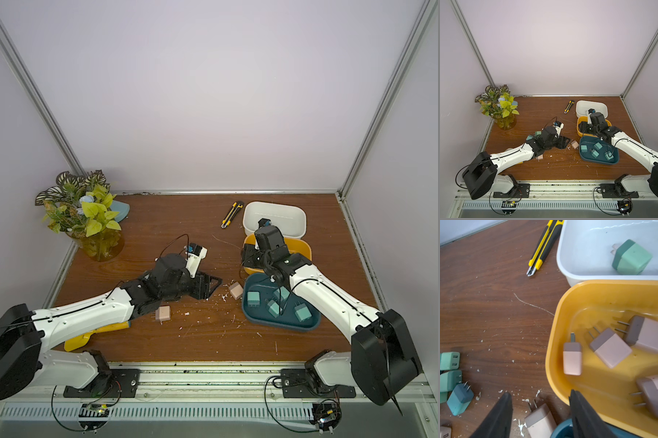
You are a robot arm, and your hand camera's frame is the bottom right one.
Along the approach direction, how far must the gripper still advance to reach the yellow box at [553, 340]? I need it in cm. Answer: Around 9.9 centimetres forward.
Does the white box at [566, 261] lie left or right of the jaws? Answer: It's right for the white box at [566, 261].
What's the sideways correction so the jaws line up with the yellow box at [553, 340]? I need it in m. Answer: Maybe 0.024 metres to the right.
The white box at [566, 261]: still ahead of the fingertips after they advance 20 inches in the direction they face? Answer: nope
